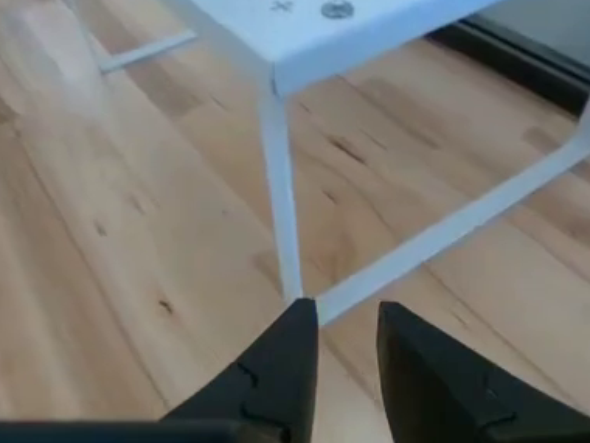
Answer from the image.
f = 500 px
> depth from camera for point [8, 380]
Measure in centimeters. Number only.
24.5
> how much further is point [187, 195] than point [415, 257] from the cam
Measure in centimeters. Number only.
4.4
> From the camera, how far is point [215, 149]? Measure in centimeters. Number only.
34.8
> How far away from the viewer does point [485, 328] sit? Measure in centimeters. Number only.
24.7
